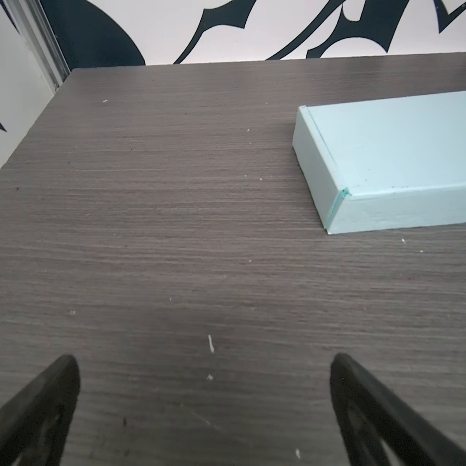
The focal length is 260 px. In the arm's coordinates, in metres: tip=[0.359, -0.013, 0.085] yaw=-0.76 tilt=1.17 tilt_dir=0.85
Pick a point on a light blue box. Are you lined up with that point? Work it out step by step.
Light blue box: pixel (423, 160)
Going straight down, the gripper lands at: (209, 405)
Offset right in the picture ≈ 0.160 m
Offset up in the picture ≈ 0.130 m
Picture right, in the arm's axes = (cos(yaw), sin(yaw)) = (cos(-0.76), sin(-0.76)) = (0.725, -0.689)
Picture up, in the arm's axes = (-sin(yaw), cos(yaw)) = (0.689, 0.725)
Move = offset right × picture right + offset up × picture up = 0.160 × (0.725, -0.689) + 0.130 × (0.689, 0.725) = (0.206, -0.016) m
Goal = tip + move = (0.359, -0.013) + (0.206, -0.016) = (0.565, -0.029) m
Distance to move = √(0.206² + (-0.016)²) = 0.207 m
Lined up (within 0.02 m)? 0.207 ≥ 0.02, so no
